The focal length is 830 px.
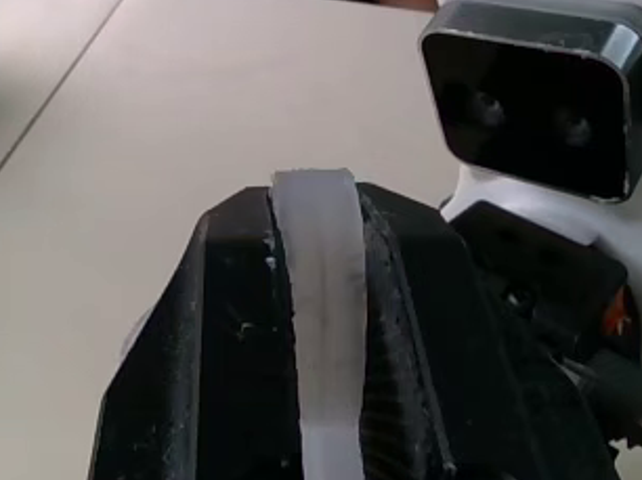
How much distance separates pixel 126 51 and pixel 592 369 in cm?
49.2

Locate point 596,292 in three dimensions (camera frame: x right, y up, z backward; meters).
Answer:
(0.054, -0.010, -0.173)

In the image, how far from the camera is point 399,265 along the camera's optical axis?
7.8 centimetres

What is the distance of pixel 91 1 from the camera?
65.4 cm

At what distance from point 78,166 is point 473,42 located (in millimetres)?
361

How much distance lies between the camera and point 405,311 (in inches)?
2.88

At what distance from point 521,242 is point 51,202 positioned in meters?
0.324

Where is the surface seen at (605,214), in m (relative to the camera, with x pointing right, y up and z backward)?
(0.061, 0.006, -0.187)

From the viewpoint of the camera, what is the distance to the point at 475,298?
7.5 centimetres

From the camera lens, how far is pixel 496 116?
0.170 meters

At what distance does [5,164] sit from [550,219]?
36.4 cm

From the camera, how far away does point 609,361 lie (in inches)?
6.62

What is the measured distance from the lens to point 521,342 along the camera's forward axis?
0.239ft

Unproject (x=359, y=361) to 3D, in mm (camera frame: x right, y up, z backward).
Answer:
(4, -12, -88)

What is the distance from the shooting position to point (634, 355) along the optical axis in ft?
0.615

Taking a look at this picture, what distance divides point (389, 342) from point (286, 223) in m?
0.018

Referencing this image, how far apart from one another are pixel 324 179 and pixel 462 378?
0.031 m

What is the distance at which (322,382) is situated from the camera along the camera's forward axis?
0.089 meters
